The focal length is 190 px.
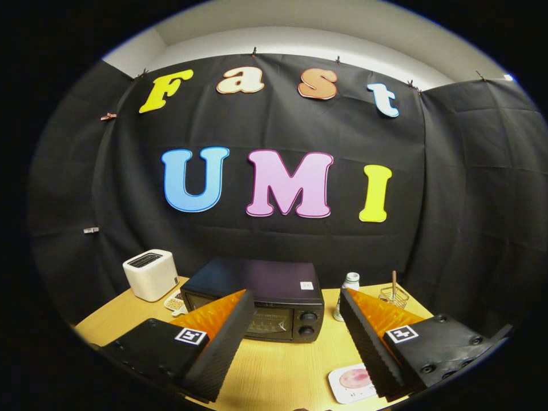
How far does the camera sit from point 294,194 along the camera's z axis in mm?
784

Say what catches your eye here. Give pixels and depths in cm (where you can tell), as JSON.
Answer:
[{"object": "white toaster", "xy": [150, 274], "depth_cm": 47.3}, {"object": "food plate", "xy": [353, 382]}, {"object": "toaster oven", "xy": [266, 300], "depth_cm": 32.9}, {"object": "tabletop", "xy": [277, 371]}]

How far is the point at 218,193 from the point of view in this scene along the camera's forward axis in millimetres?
772

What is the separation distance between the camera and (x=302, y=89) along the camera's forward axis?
77.3cm

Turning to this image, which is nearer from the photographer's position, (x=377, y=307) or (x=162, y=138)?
(x=377, y=307)

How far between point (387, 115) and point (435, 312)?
4.395 ft

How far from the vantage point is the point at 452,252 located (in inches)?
23.89

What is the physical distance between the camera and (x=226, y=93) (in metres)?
0.758

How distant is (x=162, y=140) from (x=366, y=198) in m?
1.044

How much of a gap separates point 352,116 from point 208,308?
1002 mm

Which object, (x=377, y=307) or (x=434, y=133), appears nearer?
(x=377, y=307)

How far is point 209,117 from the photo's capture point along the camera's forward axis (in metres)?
0.759

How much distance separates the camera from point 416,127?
789 millimetres

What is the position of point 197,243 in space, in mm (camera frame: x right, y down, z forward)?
(-345, 188, 775)

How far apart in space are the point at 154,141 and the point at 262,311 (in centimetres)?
95.0

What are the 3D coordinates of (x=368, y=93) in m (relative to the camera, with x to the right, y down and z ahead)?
(0.500, -0.742, 0.778)

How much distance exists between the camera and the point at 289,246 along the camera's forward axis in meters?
0.790
